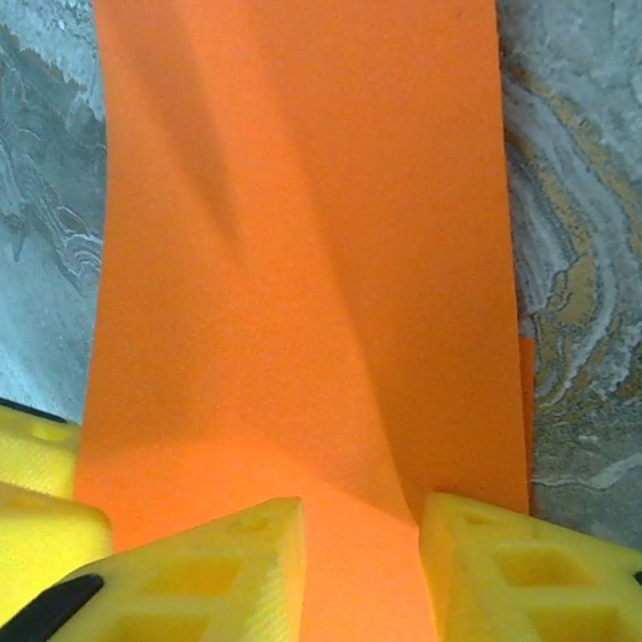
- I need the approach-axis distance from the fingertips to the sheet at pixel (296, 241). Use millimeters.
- approximately 25 millimetres
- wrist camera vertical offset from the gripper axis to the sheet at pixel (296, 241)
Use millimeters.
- 44 millimetres up
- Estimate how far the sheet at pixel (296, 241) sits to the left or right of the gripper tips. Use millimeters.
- 14 millimetres left
